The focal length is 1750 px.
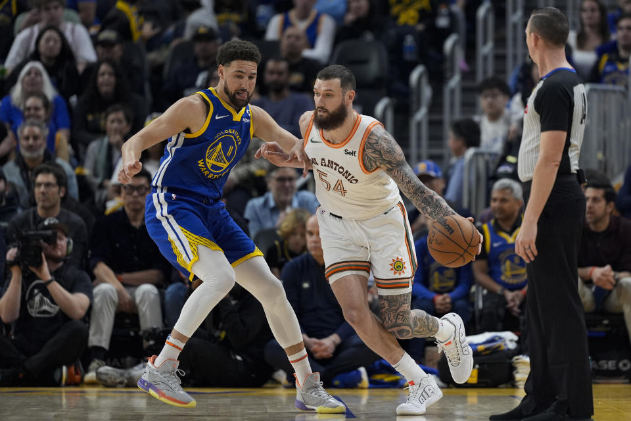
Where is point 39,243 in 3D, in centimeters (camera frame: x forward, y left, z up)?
(1477, 233, -28)

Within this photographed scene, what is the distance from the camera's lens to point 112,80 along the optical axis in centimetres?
2078

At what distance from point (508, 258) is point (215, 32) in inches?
335

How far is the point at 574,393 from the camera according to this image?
9617mm

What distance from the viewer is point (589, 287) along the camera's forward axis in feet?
50.9

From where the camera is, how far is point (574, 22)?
26.5m

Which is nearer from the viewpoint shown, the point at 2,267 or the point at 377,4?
the point at 2,267

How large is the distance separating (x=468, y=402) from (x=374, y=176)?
231 cm

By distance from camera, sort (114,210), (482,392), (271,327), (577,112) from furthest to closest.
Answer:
(114,210) → (482,392) → (271,327) → (577,112)

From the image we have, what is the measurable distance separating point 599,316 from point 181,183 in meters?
5.50

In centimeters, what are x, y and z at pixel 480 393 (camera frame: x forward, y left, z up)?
(1377, -130, -144)

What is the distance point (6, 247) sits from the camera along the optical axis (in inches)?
645

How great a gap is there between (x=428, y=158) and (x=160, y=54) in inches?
179

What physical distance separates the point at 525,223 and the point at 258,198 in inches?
354

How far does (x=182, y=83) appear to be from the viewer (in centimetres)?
2309

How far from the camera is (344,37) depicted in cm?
2480

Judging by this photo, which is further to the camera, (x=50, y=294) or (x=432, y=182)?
(x=432, y=182)

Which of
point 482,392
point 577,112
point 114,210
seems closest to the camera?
point 577,112

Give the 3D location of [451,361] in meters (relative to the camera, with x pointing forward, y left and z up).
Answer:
(11.59, -0.91, -1.00)

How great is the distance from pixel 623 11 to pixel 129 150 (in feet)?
44.4

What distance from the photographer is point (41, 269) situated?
48.1 feet

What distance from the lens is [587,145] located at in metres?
18.5

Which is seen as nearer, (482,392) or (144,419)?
(144,419)
